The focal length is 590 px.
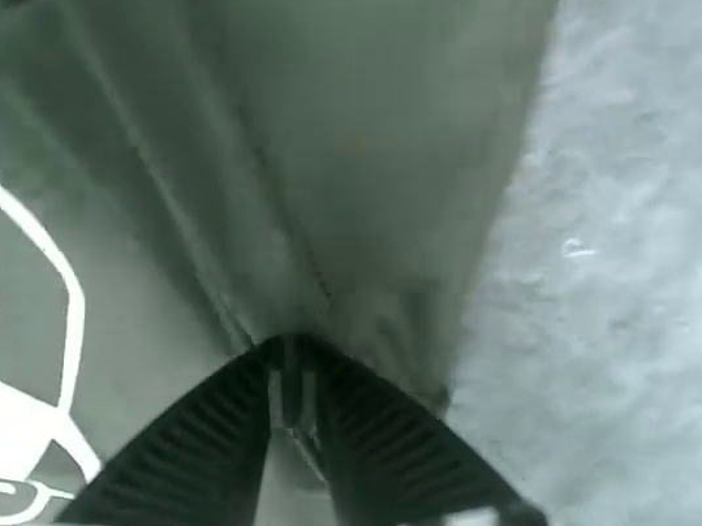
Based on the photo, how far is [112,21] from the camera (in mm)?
104

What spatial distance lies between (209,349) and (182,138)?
49 millimetres

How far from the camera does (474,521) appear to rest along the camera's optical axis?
77 mm

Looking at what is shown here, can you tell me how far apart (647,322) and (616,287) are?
0.01m

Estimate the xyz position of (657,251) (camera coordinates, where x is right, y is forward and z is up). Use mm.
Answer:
(73, 143, 3)

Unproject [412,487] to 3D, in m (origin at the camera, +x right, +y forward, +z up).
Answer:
(0.009, 0.089, -0.034)

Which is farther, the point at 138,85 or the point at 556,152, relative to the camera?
the point at 556,152

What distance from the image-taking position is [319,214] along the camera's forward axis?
0.410 ft

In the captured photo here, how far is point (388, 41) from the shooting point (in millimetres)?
111

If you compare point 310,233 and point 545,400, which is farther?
point 545,400

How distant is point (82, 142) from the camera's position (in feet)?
0.37

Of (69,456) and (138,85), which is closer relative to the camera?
(138,85)

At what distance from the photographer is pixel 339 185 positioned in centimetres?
12.3

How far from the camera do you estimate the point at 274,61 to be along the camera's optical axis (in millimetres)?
110

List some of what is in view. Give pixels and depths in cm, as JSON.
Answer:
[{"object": "olive shirt", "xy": [348, 134], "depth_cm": 11.8}]

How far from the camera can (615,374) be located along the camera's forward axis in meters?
0.16

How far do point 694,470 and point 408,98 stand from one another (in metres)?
0.14

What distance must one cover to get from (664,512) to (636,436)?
34mm
